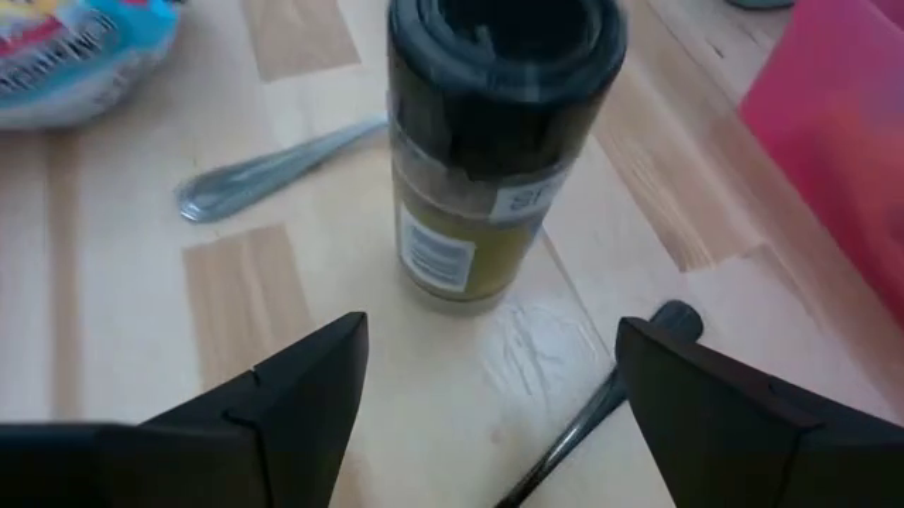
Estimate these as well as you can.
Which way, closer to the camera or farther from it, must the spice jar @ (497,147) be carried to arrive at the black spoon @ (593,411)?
Farther

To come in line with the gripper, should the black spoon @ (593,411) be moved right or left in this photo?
Left

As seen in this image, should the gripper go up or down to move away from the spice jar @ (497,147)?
Down

